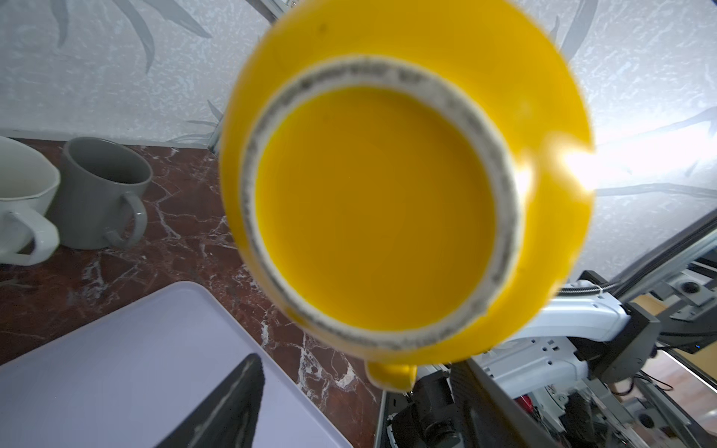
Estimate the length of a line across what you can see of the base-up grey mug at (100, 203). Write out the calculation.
Actual size ≈ 13.3 cm
Edge pixels: (89, 248), (115, 143)
Size in pixels = sqrt((115 - 89)^2 + (248 - 143)^2) = 108 px
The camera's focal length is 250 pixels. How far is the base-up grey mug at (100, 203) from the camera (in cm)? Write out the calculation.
Depth = focal length * actual size / size in pixels = 250 * 13.3 / 108 = 30.8 cm
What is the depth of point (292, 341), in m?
0.459
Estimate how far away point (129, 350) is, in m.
0.288
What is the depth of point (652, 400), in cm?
59.0
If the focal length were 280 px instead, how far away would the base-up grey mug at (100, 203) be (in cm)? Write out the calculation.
Depth = focal length * actual size / size in pixels = 280 * 13.3 / 108 = 34.5 cm
